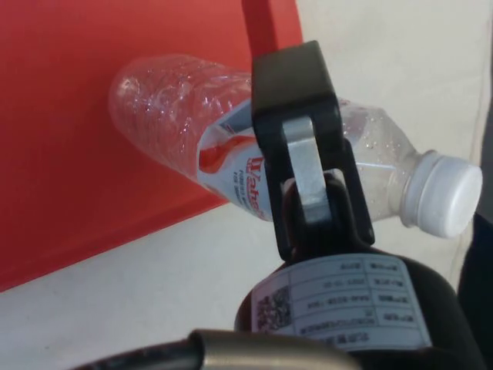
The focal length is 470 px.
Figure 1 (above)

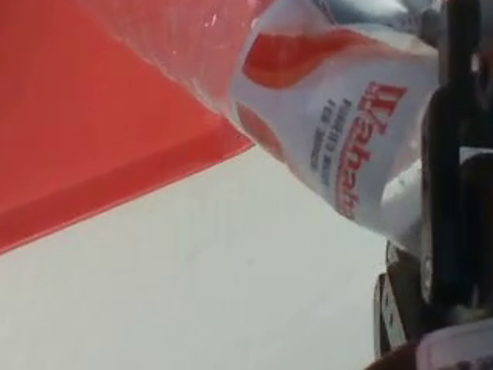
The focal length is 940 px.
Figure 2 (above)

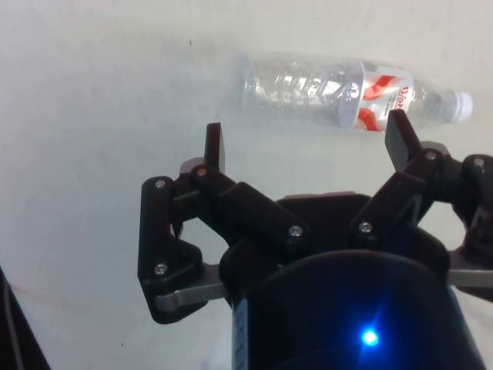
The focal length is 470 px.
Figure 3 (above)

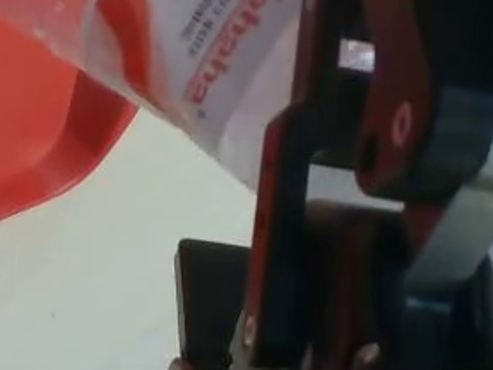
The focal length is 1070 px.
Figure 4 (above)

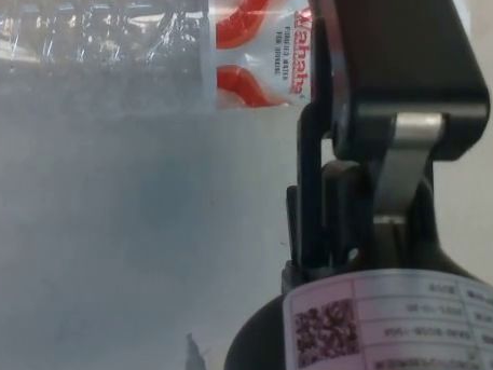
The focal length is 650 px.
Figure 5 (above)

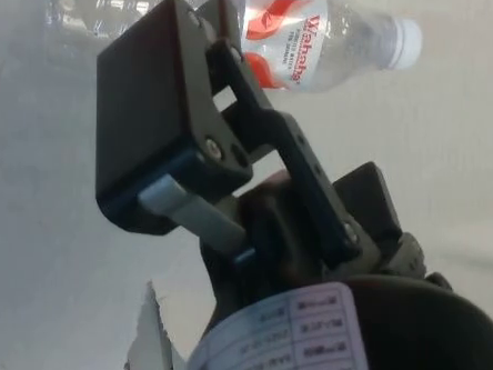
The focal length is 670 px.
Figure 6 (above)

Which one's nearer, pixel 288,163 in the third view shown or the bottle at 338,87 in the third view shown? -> The bottle at 338,87 in the third view shown is closer to the camera.
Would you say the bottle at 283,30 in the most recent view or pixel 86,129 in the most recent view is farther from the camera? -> Looks like pixel 86,129 in the most recent view.
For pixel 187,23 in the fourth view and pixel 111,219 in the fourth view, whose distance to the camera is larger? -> That would be pixel 111,219 in the fourth view.
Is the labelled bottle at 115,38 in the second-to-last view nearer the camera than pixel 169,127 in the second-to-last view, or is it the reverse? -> It's the labelled bottle at 115,38 in the second-to-last view.
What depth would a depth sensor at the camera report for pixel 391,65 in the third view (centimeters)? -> It's 48.1cm away.
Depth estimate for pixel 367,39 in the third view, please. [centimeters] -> I'd estimate 46.7cm.
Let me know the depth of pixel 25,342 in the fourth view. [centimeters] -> It's about 55.7cm away.
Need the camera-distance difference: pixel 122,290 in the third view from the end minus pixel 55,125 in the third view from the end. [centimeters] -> It's 14.5cm deeper.
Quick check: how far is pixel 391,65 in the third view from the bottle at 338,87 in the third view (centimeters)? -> Roughly 8.4cm in a straight line.
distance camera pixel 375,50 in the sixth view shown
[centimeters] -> It's about 42.2cm away.
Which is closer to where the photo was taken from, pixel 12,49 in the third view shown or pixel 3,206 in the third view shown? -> That would be pixel 12,49 in the third view shown.
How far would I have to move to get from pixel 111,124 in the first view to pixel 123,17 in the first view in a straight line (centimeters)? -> Roughly 8.4cm in a straight line.
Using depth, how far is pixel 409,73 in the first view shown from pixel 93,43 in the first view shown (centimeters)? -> 29.6cm
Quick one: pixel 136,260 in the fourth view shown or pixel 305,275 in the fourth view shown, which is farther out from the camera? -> Pixel 136,260 in the fourth view shown is deeper.
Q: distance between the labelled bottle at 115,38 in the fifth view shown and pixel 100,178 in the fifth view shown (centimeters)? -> ~12.6cm
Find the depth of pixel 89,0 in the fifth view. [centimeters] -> Looks like 26.2cm.
